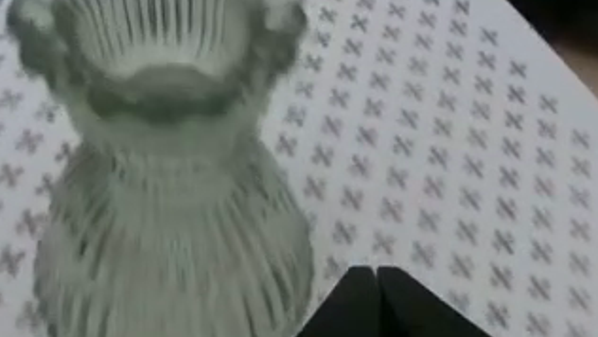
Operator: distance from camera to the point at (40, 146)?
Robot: ~0.177m
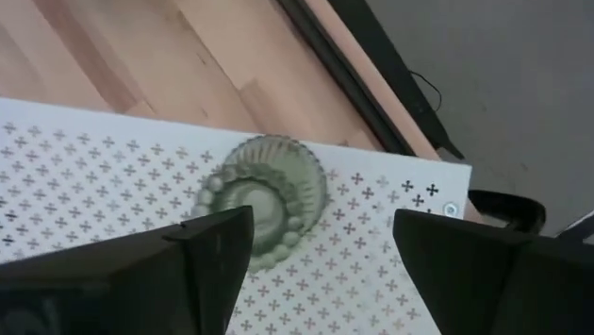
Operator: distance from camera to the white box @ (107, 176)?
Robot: ~0.195m
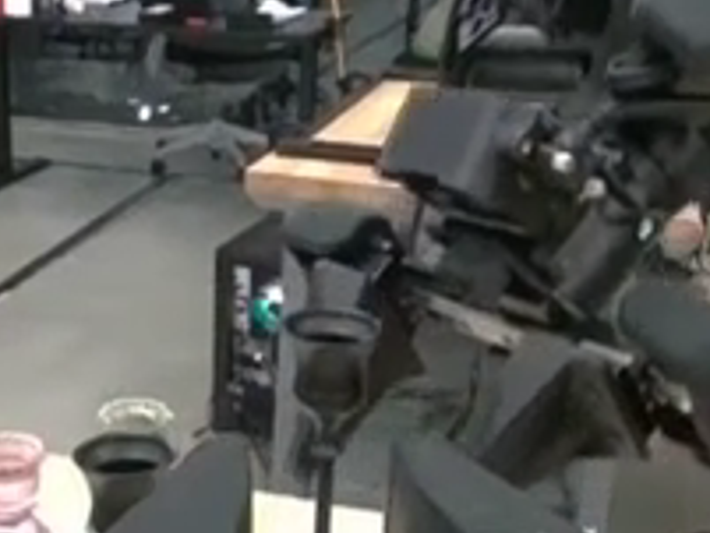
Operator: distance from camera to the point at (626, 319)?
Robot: ~0.399m
